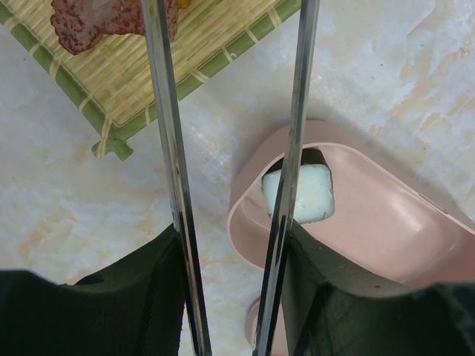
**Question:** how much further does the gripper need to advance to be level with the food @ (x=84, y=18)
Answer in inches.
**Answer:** 3.1

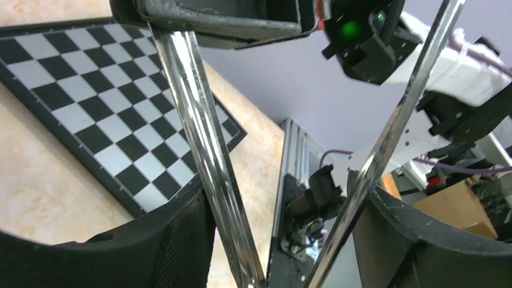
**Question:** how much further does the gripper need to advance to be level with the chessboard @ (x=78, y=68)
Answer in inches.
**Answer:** 10.9

